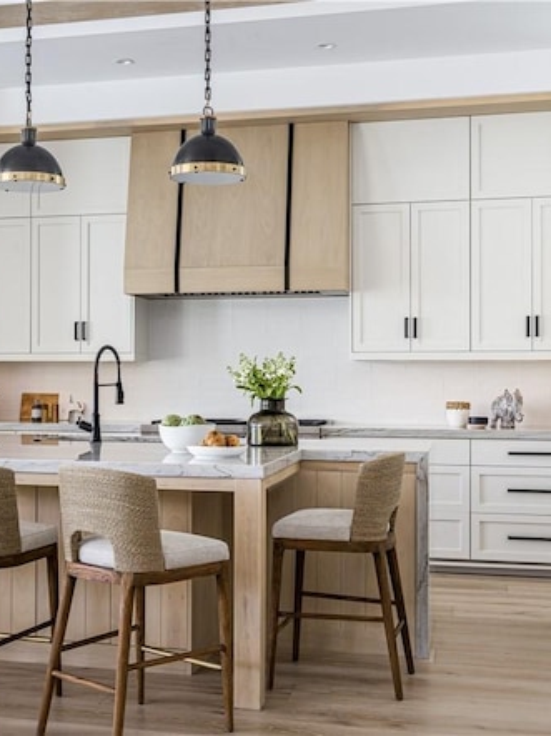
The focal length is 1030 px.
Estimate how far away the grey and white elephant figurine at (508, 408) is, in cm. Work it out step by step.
Opposite edges: (506, 388), (506, 429)
True span ≈ 24.3 cm
Apparent span = 429 - 388 = 41 px
Distance = focal length * true span / apparent span = 1030 * 24.3 / 41 = 610.5 cm
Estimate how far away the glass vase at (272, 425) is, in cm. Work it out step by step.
Opposite edges: (246, 423), (298, 423)
True span ≈ 21.3 cm
Apparent span = 298 - 246 = 52 px
Distance = focal length * true span / apparent span = 1030 * 21.3 / 52 = 421.9 cm
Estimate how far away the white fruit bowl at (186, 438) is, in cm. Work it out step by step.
Opposite edges: (158, 430), (214, 429)
True span ≈ 21.6 cm
Apparent span = sqrt((214 - 158)^2 + (430 - 429)^2) = 56 px
Distance = focal length * true span / apparent span = 1030 * 21.6 / 56 = 397.3 cm
